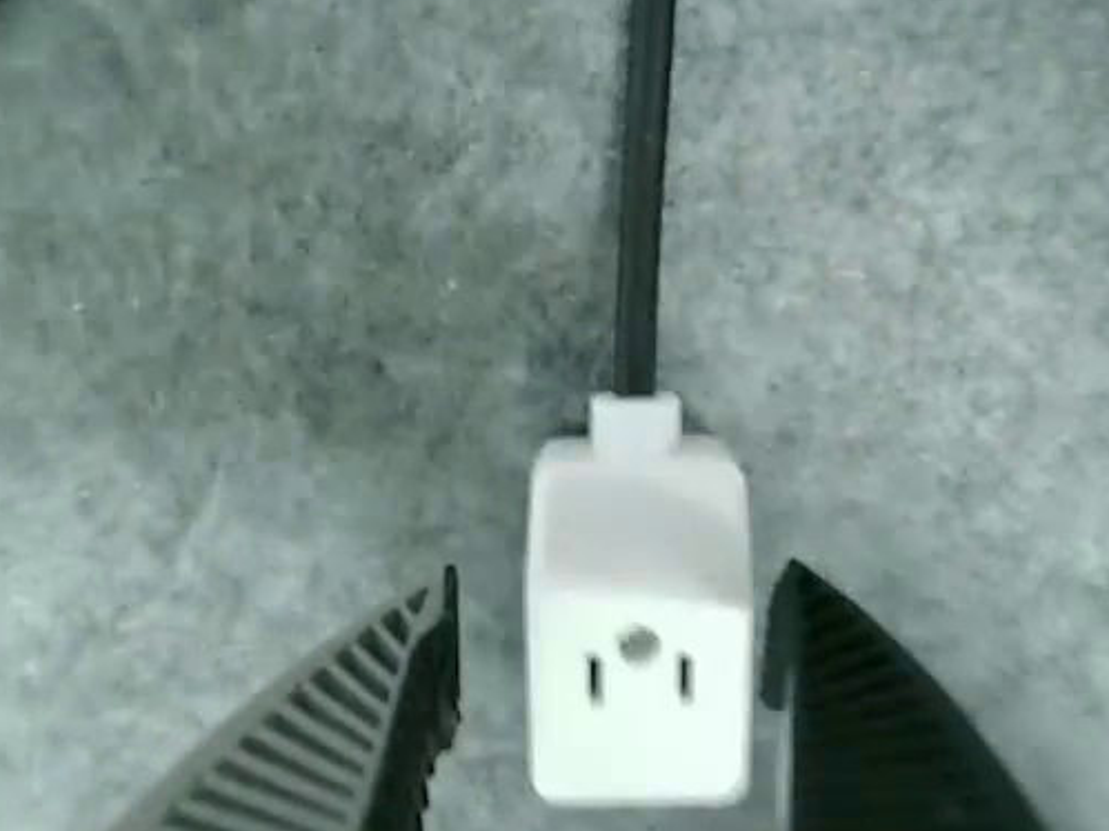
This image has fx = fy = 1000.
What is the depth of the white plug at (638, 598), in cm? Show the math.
Physical size ≈ 5.3 cm
Endpoints: (635, 399), (642, 803)
Size in pixels = √((642 − 635)² + (803 − 399)²) = 404 px
Distance = focal length × physical size / size in pixels = 1000 × 5.3 / 404 = 13.1 cm
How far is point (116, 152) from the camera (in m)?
0.132
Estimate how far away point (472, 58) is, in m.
0.127
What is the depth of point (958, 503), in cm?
14.5
